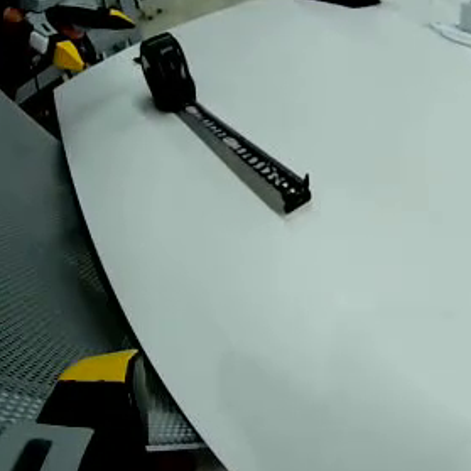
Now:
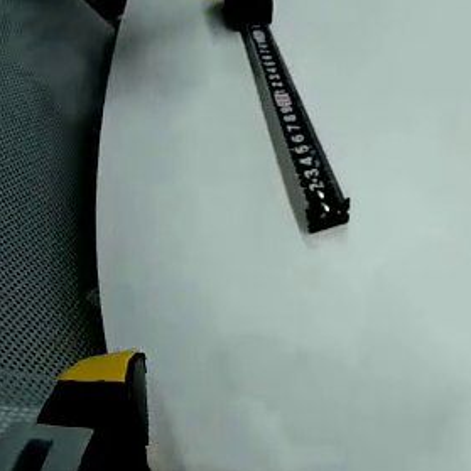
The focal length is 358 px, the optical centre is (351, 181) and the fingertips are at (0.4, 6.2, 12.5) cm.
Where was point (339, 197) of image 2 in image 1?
[298, 180]
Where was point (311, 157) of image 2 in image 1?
[268, 167]
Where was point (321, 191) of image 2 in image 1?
[284, 182]
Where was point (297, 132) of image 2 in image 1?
[251, 156]
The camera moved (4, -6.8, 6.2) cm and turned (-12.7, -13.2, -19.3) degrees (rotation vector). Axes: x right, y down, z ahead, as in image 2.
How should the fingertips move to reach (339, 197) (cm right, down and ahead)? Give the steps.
In image 1: (298, 180)
Lens distortion: small
Corrected for the turn = (298, 180) rotated by (12.7, 13.2, 19.3) degrees = (396, 97)
Disparity in y = 97 - 197 = -100 px
Pixels from centre = 97 - 181 = -84 px
Depth = (focal length * move down - pixels from centre * move ahead) / disparity = (358 * (-6.8) - (-84) * 6.2) / (-100) = (-2434.4 - (-520.8)) / (-100) = -1913.6 / (-100) = 19.1 cm
Right of the camera = (x - centre x) * depth / focal length = (339 - 351) * 19.1 / 358 = -0.6 cm
Down from the camera = (y - centre y) * depth / focal length = (197 - 181) * 19.1 / 358 = 0.9 cm
From the fingertips = (right, down, depth) - fingertips = (-0.6, 0.9, 19.1) - (0.4, 6.2, 12.5) = (-1.0, -5.3, 6.6) cm
Between the fingers? no
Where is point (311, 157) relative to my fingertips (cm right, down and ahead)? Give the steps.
In image 1: (268, 167)
Lens distortion: small
Corrected for the turn = (268, 167) rotated by (12.7, 13.2, 19.3) degrees = (372, 74)
Disparity in y = 74 - 157 = -83 px
Pixels from centre = 74 - 181 = -107 px
Depth = (focal length * move down - pixels from centre * move ahead) / disparity = (358 * (-6.8) - (-107) * 6.2) / (-83) = (-2434.4 - (-663.4)) / (-83) = -1771 / (-83) = 21.3 cm
Right of the camera = (x - centre x) * depth / focal length = (311 - 351) * 21.3 / 358 = -2.4 cm
Down from the camera = (y - centre y) * depth / focal length = (157 - 181) * 21.3 / 358 = -1.4 cm
From the fingertips = (right, down, depth) - fingertips = (-2.4, -1.4, 21.3) - (0.4, 6.2, 12.5) = (-2.8, -7.6, 8.8) cm
Between the fingers? no
